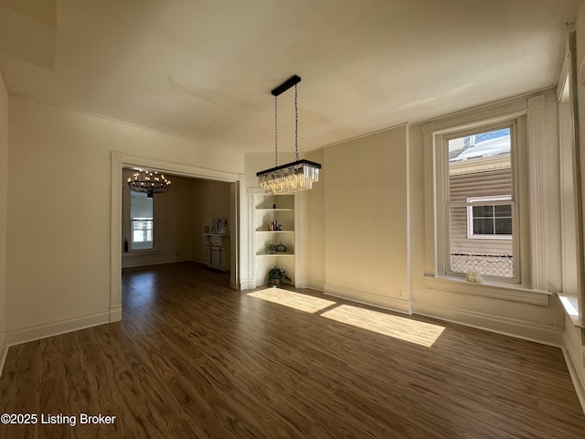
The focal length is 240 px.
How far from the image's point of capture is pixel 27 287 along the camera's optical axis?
2.98 m

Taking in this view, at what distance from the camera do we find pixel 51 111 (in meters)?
3.15

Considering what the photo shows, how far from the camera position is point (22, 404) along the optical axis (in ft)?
6.31

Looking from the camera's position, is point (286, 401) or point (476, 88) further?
point (476, 88)

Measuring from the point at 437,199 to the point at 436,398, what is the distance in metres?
2.73

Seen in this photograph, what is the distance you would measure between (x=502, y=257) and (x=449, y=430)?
102 inches

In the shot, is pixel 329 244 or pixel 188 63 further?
pixel 329 244

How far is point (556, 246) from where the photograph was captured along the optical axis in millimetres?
2822

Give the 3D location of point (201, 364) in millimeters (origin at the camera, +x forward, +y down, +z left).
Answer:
(2471, 1472, 924)

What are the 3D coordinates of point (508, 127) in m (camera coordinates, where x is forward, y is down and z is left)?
(3.23, -1.22, -2.87)

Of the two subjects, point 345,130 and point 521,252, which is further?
point 345,130

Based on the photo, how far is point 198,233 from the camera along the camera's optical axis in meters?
9.28

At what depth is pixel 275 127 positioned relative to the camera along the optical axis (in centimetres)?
396

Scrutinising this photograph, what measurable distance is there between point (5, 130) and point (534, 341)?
6.64 m

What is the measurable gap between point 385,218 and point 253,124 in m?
2.63

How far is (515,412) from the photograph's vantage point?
72.2 inches

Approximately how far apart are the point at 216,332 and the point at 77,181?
279 cm

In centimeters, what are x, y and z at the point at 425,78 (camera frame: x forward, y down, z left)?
(263, -153, -144)

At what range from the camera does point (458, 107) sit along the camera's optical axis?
332 centimetres

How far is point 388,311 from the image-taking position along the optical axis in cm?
394

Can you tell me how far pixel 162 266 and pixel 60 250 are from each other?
213 inches

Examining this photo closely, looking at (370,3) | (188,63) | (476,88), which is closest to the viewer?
(370,3)

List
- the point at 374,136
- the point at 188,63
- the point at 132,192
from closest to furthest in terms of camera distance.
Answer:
the point at 188,63 → the point at 374,136 → the point at 132,192
